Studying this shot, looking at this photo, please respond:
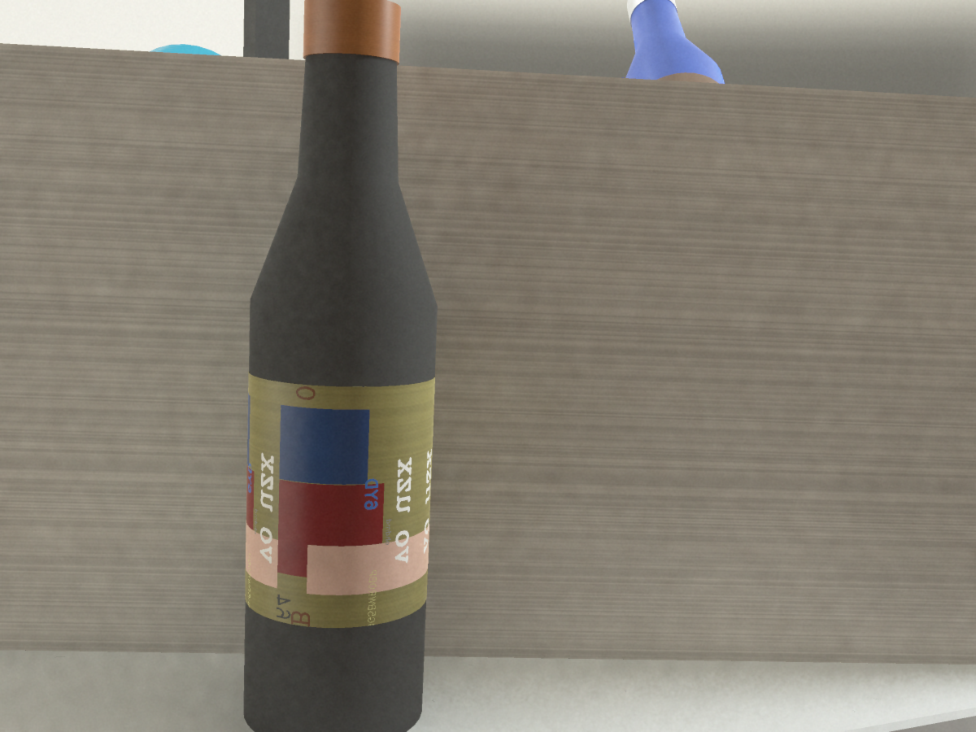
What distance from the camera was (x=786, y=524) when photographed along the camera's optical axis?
41.0 centimetres

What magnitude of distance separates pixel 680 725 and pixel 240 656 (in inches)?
6.45

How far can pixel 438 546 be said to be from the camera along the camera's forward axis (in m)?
0.402

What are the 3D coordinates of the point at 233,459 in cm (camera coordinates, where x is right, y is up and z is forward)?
(-9.4, -3.5, 39.2)

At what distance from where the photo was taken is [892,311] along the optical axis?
402 mm

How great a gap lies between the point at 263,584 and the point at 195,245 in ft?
0.416

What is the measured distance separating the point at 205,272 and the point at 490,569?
15.3 centimetres

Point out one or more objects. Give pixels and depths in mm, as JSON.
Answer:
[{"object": "bottle", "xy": [341, 408], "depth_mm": 317}]

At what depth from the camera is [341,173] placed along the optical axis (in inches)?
12.68

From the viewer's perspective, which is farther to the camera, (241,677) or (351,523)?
(241,677)

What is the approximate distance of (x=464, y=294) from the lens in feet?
1.280

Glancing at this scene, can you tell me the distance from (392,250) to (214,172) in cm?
9.4

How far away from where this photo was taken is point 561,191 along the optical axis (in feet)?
1.272

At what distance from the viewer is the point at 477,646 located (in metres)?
0.408

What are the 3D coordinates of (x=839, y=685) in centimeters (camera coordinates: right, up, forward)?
(13.2, -12.0, 39.8)

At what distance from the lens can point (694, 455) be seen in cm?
40.4

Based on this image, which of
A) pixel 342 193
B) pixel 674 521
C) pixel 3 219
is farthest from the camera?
pixel 674 521

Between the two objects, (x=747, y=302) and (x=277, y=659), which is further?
(x=747, y=302)
